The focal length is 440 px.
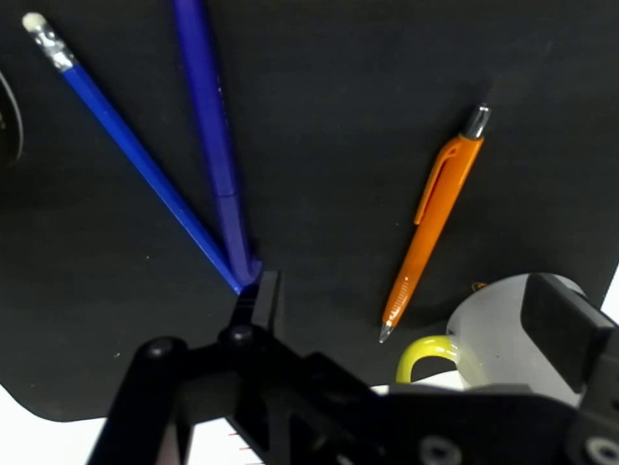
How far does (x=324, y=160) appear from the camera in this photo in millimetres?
187

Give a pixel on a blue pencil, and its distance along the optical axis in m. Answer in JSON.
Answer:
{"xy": [135, 148], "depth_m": 0.172}

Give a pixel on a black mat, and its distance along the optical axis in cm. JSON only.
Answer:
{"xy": [322, 161], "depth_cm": 18.7}

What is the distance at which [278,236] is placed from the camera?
21.1 cm

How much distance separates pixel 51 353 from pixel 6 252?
0.257ft

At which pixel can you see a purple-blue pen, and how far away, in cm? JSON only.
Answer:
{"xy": [209, 110], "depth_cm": 16.1}

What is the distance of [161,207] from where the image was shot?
0.197 m

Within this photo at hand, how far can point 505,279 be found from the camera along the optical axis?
23.9 cm

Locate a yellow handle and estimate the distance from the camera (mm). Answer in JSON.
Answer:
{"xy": [427, 347], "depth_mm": 251}

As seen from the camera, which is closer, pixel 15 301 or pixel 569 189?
pixel 569 189

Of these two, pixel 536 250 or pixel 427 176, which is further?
pixel 536 250

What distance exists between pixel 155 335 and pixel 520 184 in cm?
20.7

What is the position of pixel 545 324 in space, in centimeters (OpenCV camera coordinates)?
(7.8, 3.0, 14.4)

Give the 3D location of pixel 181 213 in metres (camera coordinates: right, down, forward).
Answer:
(-0.055, -0.008, 0.191)

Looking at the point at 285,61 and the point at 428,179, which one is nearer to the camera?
the point at 285,61

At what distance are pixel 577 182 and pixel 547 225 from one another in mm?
26

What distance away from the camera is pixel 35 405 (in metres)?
0.295

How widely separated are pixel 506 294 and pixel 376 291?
6.9 centimetres

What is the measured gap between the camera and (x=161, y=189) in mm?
184

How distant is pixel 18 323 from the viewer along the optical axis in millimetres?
242

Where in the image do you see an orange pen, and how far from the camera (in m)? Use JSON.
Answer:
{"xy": [434, 210], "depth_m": 0.197}

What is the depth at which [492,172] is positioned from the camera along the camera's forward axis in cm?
19.5
